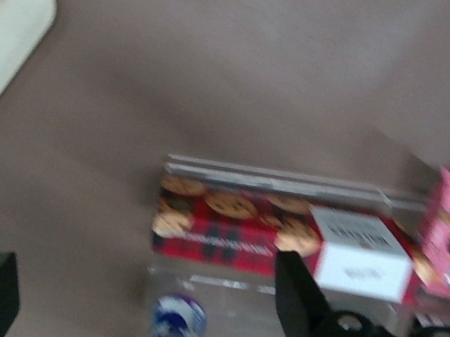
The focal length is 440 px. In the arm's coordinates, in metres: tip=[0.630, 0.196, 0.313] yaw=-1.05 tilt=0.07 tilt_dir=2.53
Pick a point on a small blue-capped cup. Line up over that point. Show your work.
Small blue-capped cup: pixel (176, 333)
Going straight down, the gripper lands at: (190, 106)
Error right in the picture ≈ -0.009 m
Error up in the picture ≈ -0.164 m
Picture right, in the arm's axes = (cos(yaw), sin(yaw)) = (cos(-1.05), sin(-1.05)) = (0.498, -0.867)
Picture up, in the arm's axes = (-sin(yaw), cos(yaw)) = (0.867, 0.498)
Move = error right * picture right + error up * picture up = -0.009 * (0.498, -0.867) + (-0.164) * (0.867, 0.498) = (-0.147, -0.074) m
New position = tip + move = (0.630, 0.196) + (-0.147, -0.074) = (0.483, 0.122) m
Distance to move = sqrt((-0.147)^2 + (-0.074)^2) = 0.165 m
Already lined up (within 0.02 m)? 0.165 >= 0.02, so no
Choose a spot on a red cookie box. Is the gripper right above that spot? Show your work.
Red cookie box: pixel (265, 230)
Going straight down, the gripper lands at: (190, 106)
Error right in the picture ≈ 0.066 m
Error up in the picture ≈ -0.088 m
Picture right, in the arm's axes = (cos(yaw), sin(yaw)) = (cos(-1.05), sin(-1.05)) = (0.498, -0.867)
Picture up, in the arm's axes = (-sin(yaw), cos(yaw)) = (0.867, 0.498)
Move = error right * picture right + error up * picture up = 0.066 * (0.498, -0.867) + (-0.088) * (0.867, 0.498) = (-0.043, -0.101) m
New position = tip + move = (0.630, 0.196) + (-0.043, -0.101) = (0.587, 0.095) m
Distance to move = sqrt((-0.043)^2 + (-0.101)^2) = 0.110 m
Lined up (within 0.02 m)? 0.110 >= 0.02, so no
